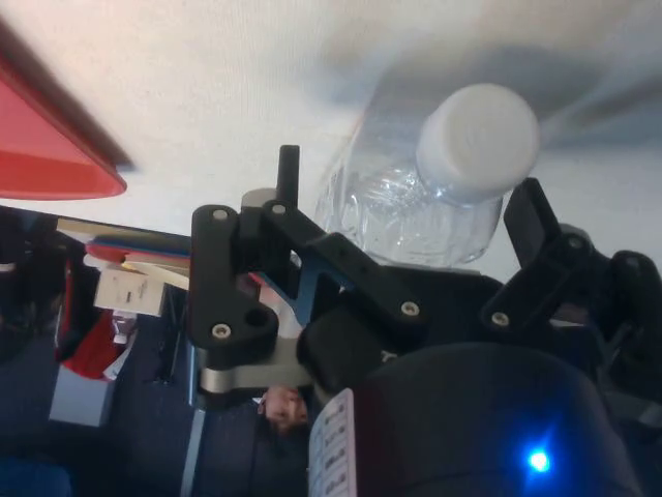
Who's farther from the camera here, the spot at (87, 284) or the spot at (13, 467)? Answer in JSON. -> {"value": "spot at (13, 467)"}
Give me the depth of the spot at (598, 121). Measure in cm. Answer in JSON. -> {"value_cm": 23}
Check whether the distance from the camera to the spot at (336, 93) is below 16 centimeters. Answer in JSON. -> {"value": false}
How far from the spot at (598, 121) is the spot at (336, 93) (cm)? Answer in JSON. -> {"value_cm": 10}
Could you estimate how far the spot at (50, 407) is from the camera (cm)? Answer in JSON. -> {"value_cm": 437}
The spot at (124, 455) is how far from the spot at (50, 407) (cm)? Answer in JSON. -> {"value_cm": 61}
